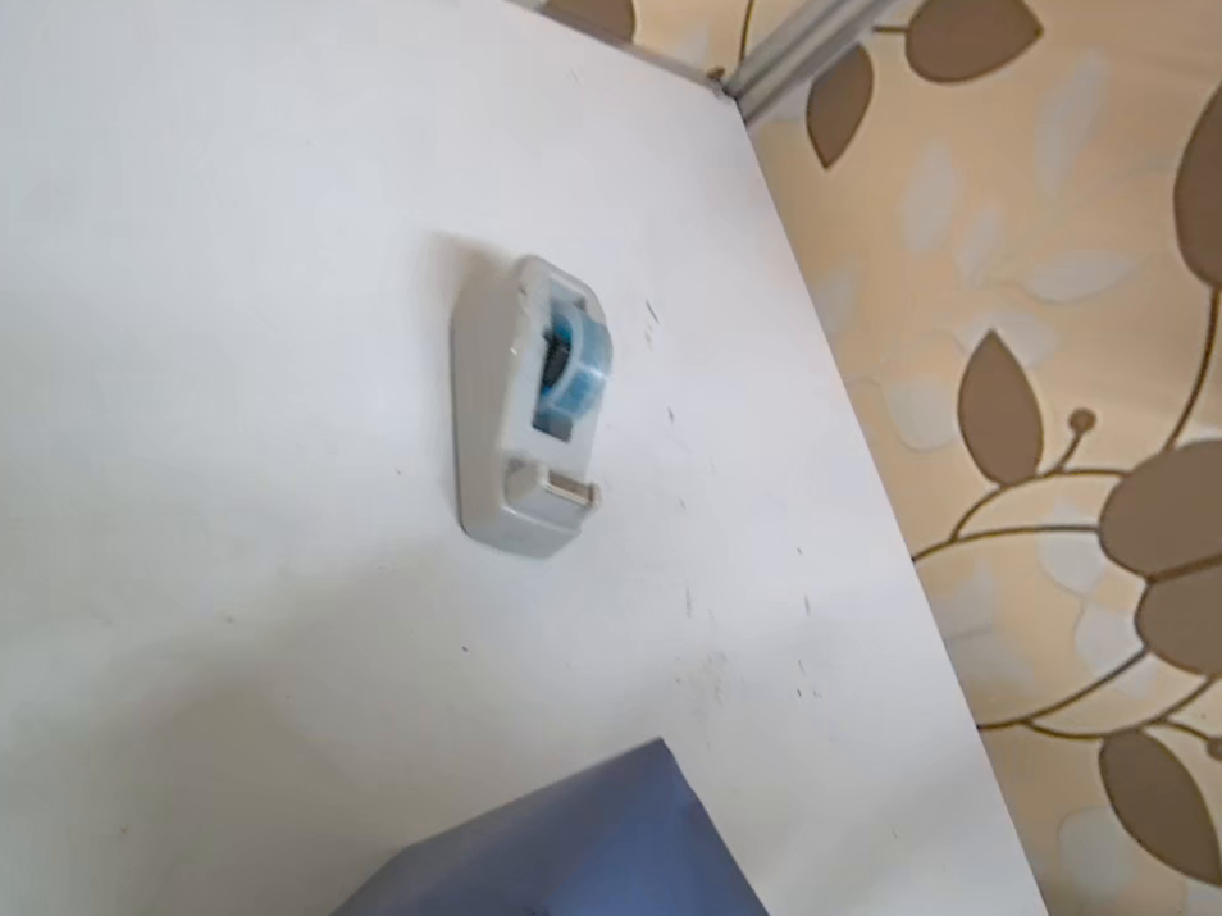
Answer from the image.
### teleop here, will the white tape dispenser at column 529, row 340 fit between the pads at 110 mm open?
yes

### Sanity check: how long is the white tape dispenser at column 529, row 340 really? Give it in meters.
0.121 m

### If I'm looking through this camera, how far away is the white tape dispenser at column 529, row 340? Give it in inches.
14.3 in

